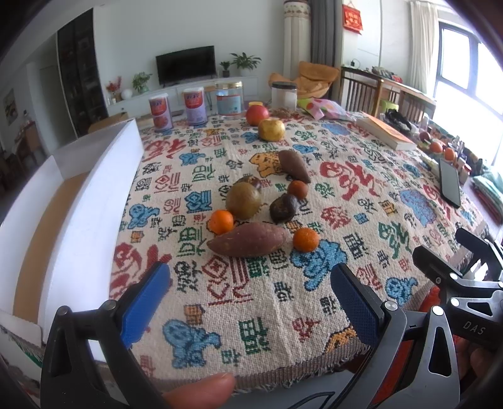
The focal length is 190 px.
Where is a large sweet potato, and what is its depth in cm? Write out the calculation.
Pixel: (248, 240)
Endpoints: (209, 248), (288, 232)
Span in pixels = sqrt((288 - 209)**2 + (248 - 232)**2) = 81 px
Real span ~ 9.6 cm
Depth = focal length * real span / span in pixels = 190 * 9.6 / 81 = 22.5 cm
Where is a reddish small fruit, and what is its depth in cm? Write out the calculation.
Pixel: (298, 189)
Endpoints: (290, 183), (307, 194)
Span in pixels = sqrt((307 - 290)**2 + (194 - 183)**2) = 20 px
Real span ~ 3.1 cm
Depth = focal length * real span / span in pixels = 190 * 3.1 / 20 = 29.4 cm
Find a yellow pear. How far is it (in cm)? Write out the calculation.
Pixel: (271, 130)
Endpoints: (257, 129), (285, 129)
Span in pixels = 285 - 257 = 28 px
Real span ~ 6.5 cm
Depth = focal length * real span / span in pixels = 190 * 6.5 / 28 = 44.1 cm
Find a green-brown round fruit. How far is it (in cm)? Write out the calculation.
Pixel: (243, 199)
Endpoints: (230, 188), (256, 213)
Span in pixels = sqrt((256 - 230)**2 + (213 - 188)**2) = 36 px
Real span ~ 4.8 cm
Depth = focal length * real span / span in pixels = 190 * 4.8 / 36 = 25.3 cm
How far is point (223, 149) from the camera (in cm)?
42.8
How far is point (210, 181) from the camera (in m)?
0.346
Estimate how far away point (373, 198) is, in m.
0.303
